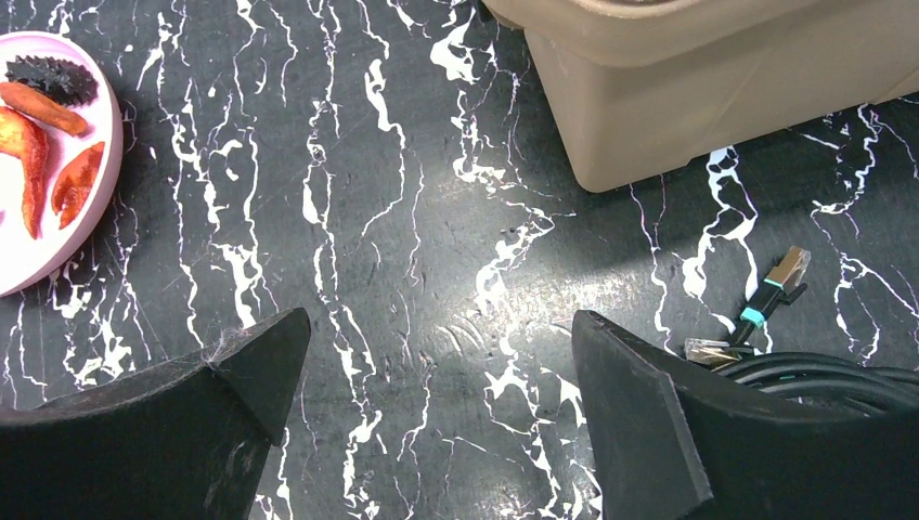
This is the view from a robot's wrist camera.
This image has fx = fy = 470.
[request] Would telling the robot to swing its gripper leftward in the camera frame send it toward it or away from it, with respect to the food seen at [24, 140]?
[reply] toward it
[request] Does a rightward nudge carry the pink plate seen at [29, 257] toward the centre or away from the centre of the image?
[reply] toward the centre
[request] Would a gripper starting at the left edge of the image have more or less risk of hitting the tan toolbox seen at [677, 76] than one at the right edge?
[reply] less
